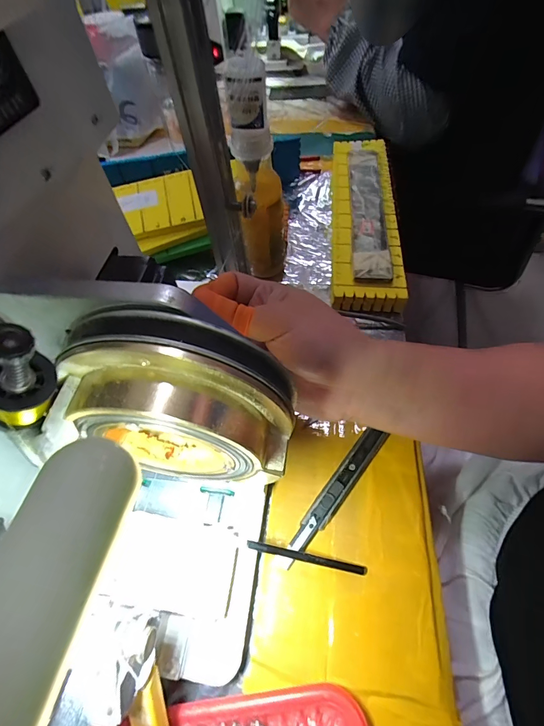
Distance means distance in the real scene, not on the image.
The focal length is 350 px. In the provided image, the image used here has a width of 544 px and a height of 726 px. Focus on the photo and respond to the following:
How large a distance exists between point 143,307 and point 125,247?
25.0 cm

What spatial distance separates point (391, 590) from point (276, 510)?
3.94 inches

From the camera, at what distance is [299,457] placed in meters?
0.318

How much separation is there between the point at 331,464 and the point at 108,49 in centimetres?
65.2

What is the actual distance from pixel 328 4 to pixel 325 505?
0.777 m

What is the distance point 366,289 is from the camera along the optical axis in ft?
1.293

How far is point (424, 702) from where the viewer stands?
0.729 feet

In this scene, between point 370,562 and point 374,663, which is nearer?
point 374,663

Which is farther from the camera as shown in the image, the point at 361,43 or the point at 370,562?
the point at 361,43

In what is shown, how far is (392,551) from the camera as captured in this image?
270 mm

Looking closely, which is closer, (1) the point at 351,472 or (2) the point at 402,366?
(2) the point at 402,366

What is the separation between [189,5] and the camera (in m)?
0.196

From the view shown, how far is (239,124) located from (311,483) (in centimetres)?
32.5

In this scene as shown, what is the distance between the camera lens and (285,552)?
25.3cm

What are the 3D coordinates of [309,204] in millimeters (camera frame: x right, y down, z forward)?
(57, -244, 541)

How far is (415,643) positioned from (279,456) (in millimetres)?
177

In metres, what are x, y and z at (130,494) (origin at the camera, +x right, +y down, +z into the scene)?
(-0.035, 0.033, 0.087)

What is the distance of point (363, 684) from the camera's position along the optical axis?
0.228 meters

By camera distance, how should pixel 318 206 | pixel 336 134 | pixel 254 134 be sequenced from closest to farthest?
pixel 254 134 → pixel 318 206 → pixel 336 134

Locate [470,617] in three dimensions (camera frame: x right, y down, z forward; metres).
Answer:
(0.165, 0.211, 0.292)

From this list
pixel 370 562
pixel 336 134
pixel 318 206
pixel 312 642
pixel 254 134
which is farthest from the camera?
pixel 336 134

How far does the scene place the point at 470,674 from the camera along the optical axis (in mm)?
271

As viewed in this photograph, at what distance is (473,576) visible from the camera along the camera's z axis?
0.307m
